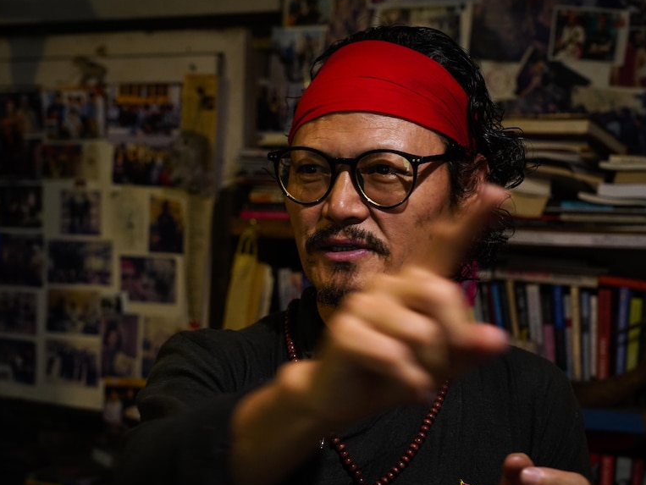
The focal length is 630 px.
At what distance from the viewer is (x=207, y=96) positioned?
2.06 meters

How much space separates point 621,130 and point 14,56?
2.07 meters

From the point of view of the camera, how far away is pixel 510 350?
3.31 feet

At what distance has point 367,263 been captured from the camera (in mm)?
863

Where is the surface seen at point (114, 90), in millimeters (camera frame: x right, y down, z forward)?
(-720, -524, 2174)

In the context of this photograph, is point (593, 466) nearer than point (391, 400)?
No

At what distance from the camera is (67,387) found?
89.9 inches

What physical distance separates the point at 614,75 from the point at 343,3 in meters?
0.84

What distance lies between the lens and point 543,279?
1.63m

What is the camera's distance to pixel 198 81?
6.78ft

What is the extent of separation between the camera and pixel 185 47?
6.86ft

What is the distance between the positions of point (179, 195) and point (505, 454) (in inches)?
59.4

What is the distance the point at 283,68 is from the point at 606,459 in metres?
1.49

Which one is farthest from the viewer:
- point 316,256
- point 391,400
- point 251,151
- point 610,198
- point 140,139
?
point 140,139

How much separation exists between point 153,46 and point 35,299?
1.03 m

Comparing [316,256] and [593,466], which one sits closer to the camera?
[316,256]

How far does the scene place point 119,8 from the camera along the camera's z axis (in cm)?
223

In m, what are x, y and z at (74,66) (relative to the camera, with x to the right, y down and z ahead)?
(-0.88, -0.62, 2.23)

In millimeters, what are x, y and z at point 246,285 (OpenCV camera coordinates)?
(-213, 121, 1750)

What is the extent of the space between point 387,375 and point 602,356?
1391 mm

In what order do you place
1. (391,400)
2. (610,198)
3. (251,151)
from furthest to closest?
(251,151) > (610,198) > (391,400)

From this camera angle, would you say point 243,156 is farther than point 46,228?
No

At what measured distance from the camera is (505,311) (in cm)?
167
